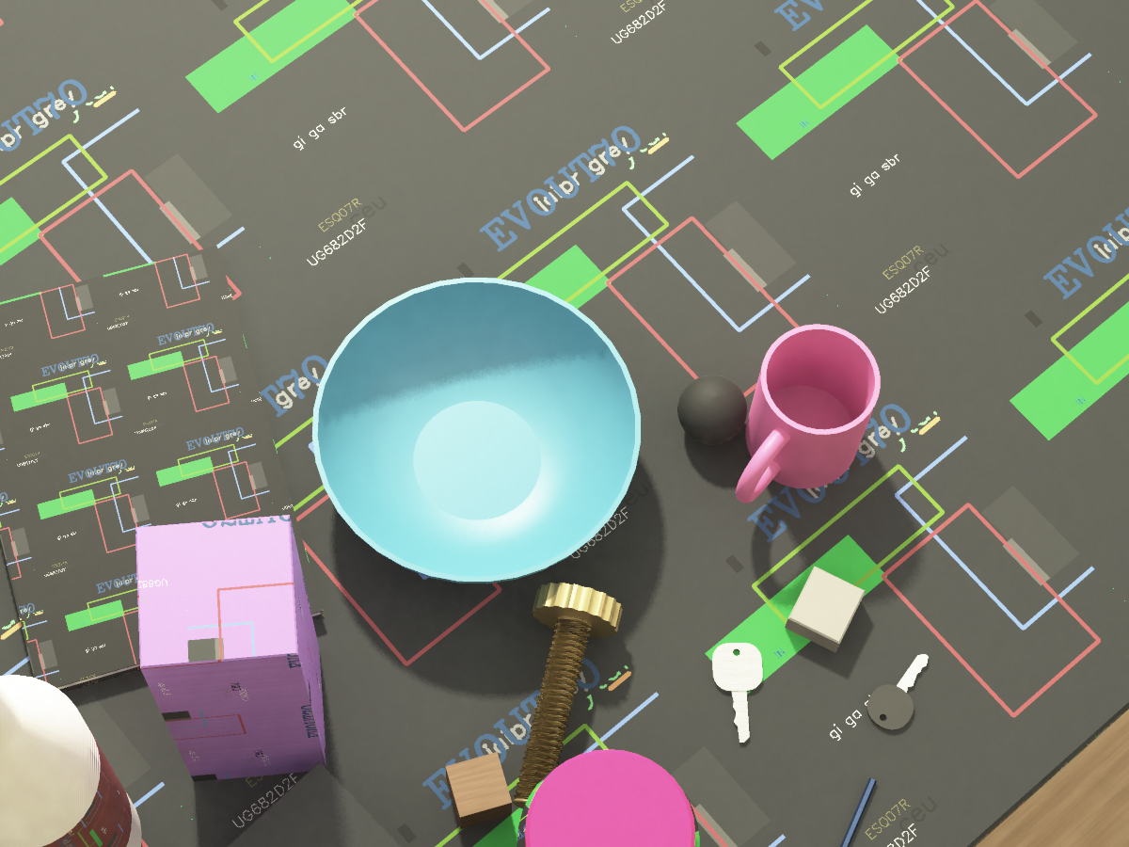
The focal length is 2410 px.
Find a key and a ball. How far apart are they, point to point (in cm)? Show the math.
Key: pixel (738, 679), depth ≈ 133.2 cm
Ball: pixel (712, 409), depth ≈ 135.5 cm
Gap across the image ≈ 15.0 cm
Depth gap = 135.5 - 133.2 = 2.3 cm
Straight-line distance = √(gap across the image² + depth gap²) = √(15.0² + 2.3²) = 15.2 cm
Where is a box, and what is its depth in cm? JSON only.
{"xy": [230, 646], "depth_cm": 110.7}
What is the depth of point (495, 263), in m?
1.427
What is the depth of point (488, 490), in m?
1.369
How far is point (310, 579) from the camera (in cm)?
133.7
